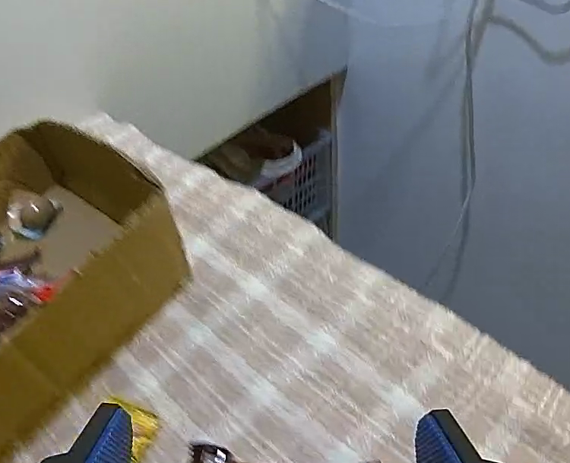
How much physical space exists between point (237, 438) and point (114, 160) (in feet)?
0.544

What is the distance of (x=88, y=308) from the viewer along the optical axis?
198 mm

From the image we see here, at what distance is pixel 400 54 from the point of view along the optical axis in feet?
2.025

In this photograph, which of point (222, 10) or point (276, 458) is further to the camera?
point (222, 10)

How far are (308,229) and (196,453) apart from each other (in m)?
0.149

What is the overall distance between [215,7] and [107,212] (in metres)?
0.296

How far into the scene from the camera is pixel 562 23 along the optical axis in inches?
16.54

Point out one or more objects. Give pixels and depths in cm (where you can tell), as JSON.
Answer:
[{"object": "basket", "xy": [304, 169], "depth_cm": 78.8}, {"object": "yellow snack packet", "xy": [135, 441]}, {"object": "cardboard box", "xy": [113, 297], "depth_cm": 21.2}]

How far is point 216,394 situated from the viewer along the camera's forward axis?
0.690ft

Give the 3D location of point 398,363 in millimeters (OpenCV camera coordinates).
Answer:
(55, 62, 214)

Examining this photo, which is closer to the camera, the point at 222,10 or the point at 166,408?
the point at 166,408

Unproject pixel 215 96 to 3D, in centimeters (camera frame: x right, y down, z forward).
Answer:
(-8.1, -16.3, 54.1)

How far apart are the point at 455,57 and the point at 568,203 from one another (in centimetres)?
23.8

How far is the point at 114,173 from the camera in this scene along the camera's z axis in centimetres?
26.6

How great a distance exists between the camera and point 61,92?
1.282 ft

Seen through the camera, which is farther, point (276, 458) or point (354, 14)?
point (354, 14)

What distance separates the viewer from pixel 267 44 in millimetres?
559

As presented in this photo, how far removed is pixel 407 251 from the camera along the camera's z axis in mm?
840
